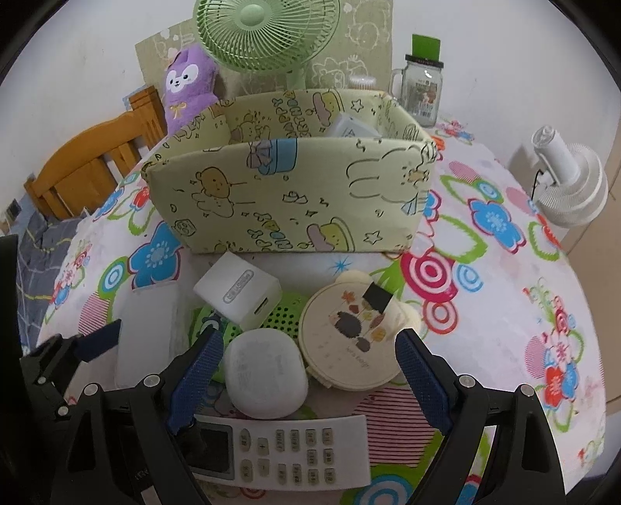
Operator: In a horizontally flipped, selfie-style version of this photo, is the purple plush toy on the right or left?
Robot: Right.
Operator: Measuring horizontal pixel position from the image's left edge, is the white remote control farther from that edge than the purple plush toy?
Robot: Yes.
Operator: Sorting items by how far they are from the camera, closest first, does the white remote control come after the white charger plug?
Robot: No.
Operator: If you spun the picture half a turn, which of the white remote control or the purple plush toy would sit higher in the frame?
Robot: The white remote control.
Operator: Suppose the lens is sharp at the distance of the purple plush toy. Is the white charger plug blurry from being in front of the focus or behind the focus?
Robot: In front of the focus.
Operator: Taking image rows numbered from the bottom, is the row of the white charger plug minus the row of the white remote control positive or negative?
Robot: Positive.
